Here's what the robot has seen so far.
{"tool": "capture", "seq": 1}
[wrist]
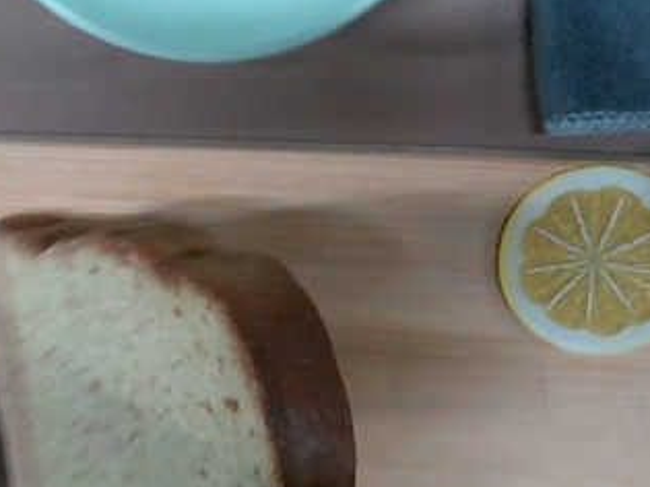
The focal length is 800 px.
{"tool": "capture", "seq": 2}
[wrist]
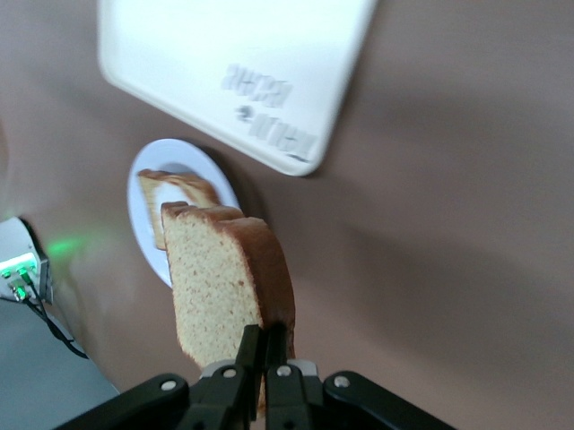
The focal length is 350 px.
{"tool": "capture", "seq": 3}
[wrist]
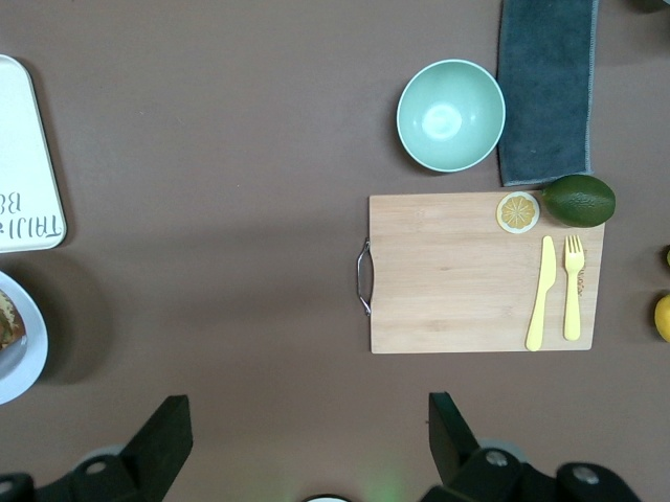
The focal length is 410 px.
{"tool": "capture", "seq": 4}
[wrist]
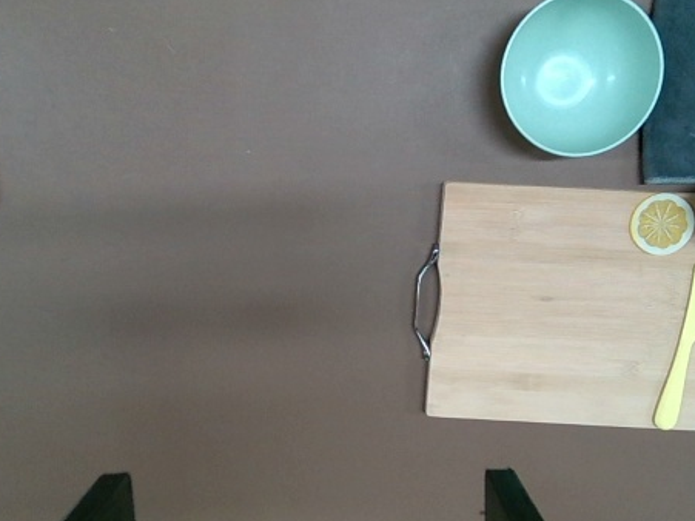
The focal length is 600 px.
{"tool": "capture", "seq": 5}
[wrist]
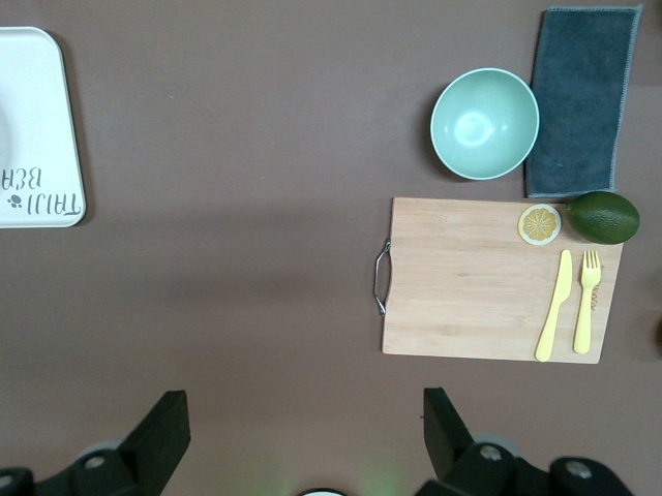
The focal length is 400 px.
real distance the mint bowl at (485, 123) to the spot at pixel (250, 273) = 39 centimetres
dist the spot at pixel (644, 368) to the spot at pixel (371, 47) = 63 centimetres
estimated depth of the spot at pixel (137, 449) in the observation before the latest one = 63 centimetres
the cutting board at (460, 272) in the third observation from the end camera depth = 58 centimetres
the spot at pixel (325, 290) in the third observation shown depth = 60 centimetres
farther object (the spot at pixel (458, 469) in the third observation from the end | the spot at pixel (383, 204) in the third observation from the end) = The spot at pixel (383, 204) in the third observation from the end
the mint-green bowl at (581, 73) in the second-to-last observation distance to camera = 53 centimetres
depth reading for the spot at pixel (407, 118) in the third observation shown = 53 centimetres
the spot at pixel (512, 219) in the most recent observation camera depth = 56 centimetres
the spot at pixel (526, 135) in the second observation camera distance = 25 centimetres
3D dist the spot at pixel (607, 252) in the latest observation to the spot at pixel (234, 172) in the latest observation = 54 centimetres
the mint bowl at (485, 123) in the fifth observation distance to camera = 53 centimetres
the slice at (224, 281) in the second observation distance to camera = 17 centimetres
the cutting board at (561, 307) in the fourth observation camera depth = 57 centimetres
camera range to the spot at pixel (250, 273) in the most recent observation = 59 centimetres
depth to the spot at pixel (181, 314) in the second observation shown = 21 centimetres
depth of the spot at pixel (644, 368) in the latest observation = 61 centimetres
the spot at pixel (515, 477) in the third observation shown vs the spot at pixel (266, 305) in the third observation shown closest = The spot at pixel (515, 477) in the third observation shown
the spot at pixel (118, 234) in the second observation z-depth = 62 centimetres
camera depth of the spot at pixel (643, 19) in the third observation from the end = 51 centimetres
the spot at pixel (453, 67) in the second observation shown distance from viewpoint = 27 centimetres
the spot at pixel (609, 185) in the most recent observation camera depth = 55 centimetres
